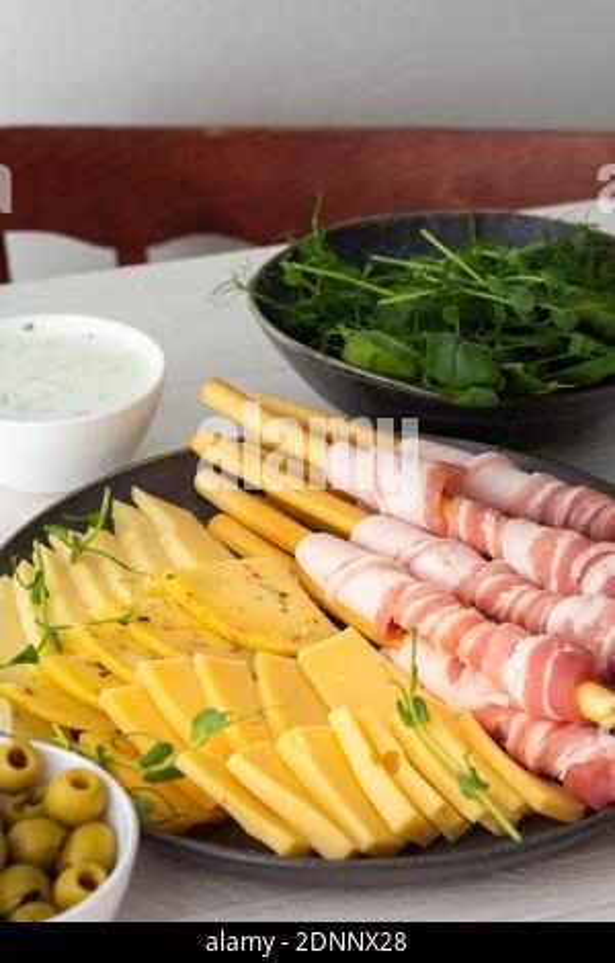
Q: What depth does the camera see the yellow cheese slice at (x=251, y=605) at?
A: 94.5 cm
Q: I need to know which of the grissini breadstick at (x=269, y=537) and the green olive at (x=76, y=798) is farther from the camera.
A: the grissini breadstick
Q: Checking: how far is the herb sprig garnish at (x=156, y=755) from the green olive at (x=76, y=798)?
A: 4.8 cm
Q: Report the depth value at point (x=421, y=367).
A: 107.1 cm
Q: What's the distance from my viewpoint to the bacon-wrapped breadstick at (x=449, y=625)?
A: 90.1 cm
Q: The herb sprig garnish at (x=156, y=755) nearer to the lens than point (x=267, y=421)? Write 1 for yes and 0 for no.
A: 1
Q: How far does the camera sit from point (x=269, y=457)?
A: 106.6 cm
